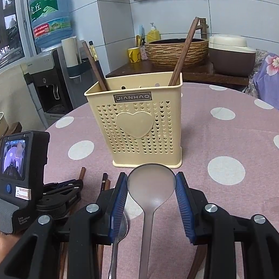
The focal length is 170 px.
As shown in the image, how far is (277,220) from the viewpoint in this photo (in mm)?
160

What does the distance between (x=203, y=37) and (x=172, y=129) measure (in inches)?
38.90

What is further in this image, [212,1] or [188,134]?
[212,1]

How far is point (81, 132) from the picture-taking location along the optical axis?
0.448m

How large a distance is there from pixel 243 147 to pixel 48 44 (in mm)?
1084

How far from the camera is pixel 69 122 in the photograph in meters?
0.511

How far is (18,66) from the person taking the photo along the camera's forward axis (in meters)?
0.817

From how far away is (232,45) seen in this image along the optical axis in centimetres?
53.6

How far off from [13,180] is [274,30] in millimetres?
1397

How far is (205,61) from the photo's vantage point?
83.6 cm

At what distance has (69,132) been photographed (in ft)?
1.508

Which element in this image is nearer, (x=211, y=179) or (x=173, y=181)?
(x=173, y=181)

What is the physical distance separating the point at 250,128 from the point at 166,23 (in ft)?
3.433

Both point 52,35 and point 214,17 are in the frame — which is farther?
point 214,17

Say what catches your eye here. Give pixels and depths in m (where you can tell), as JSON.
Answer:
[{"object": "holder", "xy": [143, 128], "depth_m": 0.247}, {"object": "woven basket", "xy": [175, 52], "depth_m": 0.721}, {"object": "metal spoon", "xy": [117, 241]}, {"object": "wooden-handled utensil", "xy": [192, 274], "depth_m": 0.142}, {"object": "translucent plastic spoon", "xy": [150, 195], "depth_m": 0.115}]

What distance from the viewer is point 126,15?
0.971 metres

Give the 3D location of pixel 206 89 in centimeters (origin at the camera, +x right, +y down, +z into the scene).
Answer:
(23.8, -17.7, 54.0)

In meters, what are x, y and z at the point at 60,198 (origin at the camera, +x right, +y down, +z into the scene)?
(-0.092, 0.067, 0.168)
